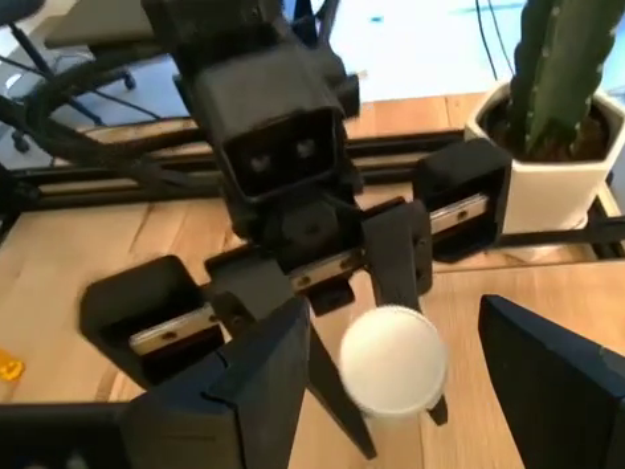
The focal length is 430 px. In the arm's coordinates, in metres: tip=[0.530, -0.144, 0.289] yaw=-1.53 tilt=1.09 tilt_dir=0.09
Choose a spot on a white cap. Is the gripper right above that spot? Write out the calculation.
White cap: pixel (392, 366)
Spot straight below the gripper: (402, 311)
Gap right in the image ~ -0.004 m
Gap up in the image ~ -0.013 m
Image right, in the arm's axes = (cos(yaw), sin(yaw)) = (cos(-1.53), sin(-1.53)) = (0.041, -0.999)
Image up, in the arm's axes = (-sin(yaw), cos(yaw)) = (0.999, 0.041)
Move = gap right * image right + gap up * image up = -0.004 * (0.041, -0.999) + (-0.013) * (0.999, 0.041) = (-0.013, 0.003) m
New position = tip + move = (0.530, -0.144) + (-0.013, 0.003) = (0.517, -0.141) m
Distance to move = sqrt((-0.013)**2 + 0.003**2) = 0.013 m
Lined up (within 0.02 m)? 0.013 < 0.02, so yes
